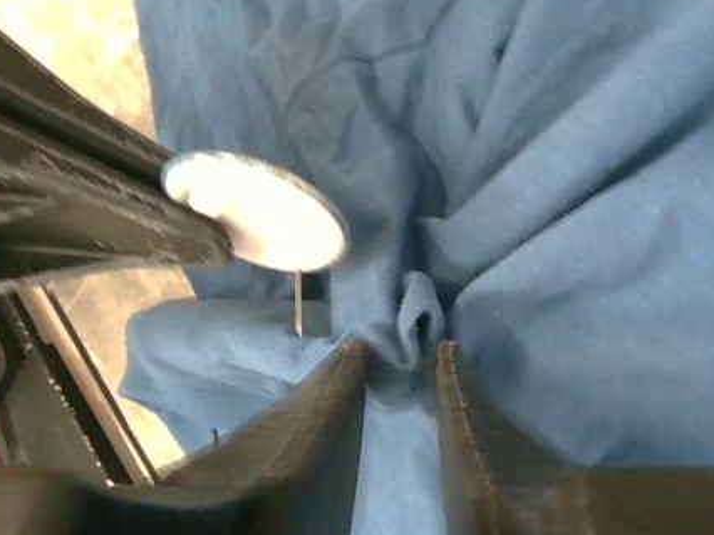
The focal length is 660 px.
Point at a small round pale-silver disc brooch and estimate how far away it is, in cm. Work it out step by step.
Pixel: (255, 207)
Edges: (161, 173), (346, 247)
Span in pixels = sqrt((346 - 161)^2 + (247 - 173)^2) = 199 px
Real span ≈ 4.4 cm
Depth = focal length * real span / span in pixels = 660 * 4.4 / 199 = 14.6 cm
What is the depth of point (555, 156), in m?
0.160
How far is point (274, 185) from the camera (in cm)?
14.1
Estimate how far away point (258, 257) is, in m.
0.164
